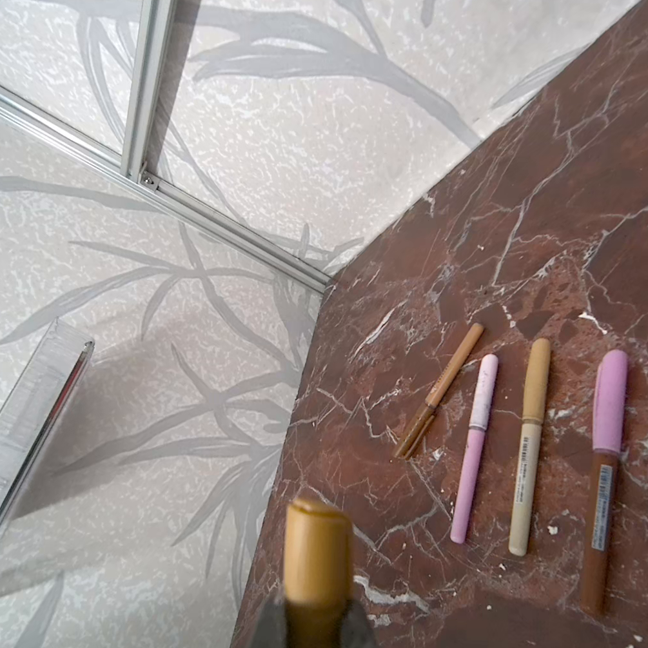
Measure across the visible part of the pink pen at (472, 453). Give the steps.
Actual size ≈ 14.1 cm
Opposite edges: (457, 543), (490, 354)
Size in the image = √((490 - 457)² + (543 - 354)²) = 192 px
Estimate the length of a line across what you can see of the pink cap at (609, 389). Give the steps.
Actual size ≈ 5.7 cm
Opposite edges: (605, 450), (613, 350)
Size in the image = √((613 - 605)² + (450 - 350)²) = 100 px
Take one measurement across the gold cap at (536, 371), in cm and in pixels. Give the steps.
Actual size ≈ 5.8 cm
Opposite edges: (532, 420), (540, 338)
Size in the image = √((540 - 532)² + (420 - 338)²) = 82 px
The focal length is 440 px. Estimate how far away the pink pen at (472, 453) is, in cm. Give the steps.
Distance from the camera = focal length × actual size / size in the image = 440 × 14.1 / 192 = 32.3 cm
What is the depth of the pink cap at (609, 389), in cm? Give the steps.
Distance from the camera = focal length × actual size / size in the image = 440 × 5.7 / 100 = 25.1 cm
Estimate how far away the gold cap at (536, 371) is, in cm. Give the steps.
Distance from the camera = focal length × actual size / size in the image = 440 × 5.8 / 82 = 31.1 cm
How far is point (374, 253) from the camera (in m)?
0.685
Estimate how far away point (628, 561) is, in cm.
22.5
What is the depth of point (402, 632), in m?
0.343
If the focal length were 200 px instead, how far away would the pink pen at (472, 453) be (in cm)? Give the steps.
Distance from the camera = focal length × actual size / size in the image = 200 × 14.1 / 192 = 14.7 cm
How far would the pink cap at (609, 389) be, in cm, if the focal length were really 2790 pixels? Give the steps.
Distance from the camera = focal length × actual size / size in the image = 2790 × 5.7 / 100 = 159.0 cm
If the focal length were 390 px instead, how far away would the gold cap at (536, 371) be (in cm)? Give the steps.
Distance from the camera = focal length × actual size / size in the image = 390 × 5.8 / 82 = 27.6 cm
